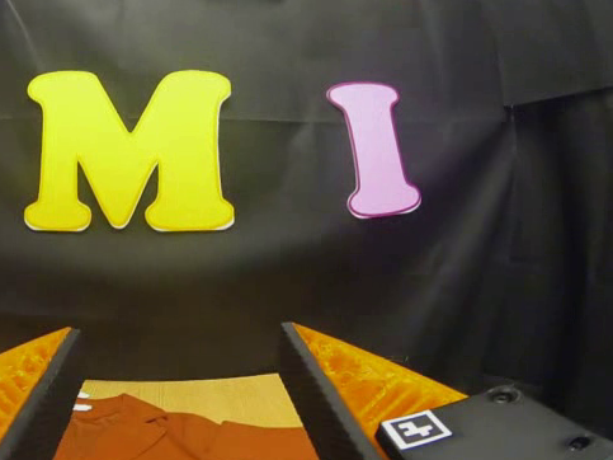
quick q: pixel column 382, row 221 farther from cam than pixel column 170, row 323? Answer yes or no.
Yes
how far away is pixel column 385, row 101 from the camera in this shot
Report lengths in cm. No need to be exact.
81 centimeters
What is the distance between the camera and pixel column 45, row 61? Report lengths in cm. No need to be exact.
53 centimeters
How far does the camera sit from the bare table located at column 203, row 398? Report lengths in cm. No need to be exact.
68 centimeters
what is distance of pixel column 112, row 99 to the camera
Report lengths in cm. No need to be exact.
59 centimeters
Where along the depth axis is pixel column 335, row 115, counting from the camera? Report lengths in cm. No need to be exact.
77 centimeters
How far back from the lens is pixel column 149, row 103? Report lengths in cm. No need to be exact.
62 centimeters
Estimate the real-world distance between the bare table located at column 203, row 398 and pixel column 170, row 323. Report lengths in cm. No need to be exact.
18 centimeters
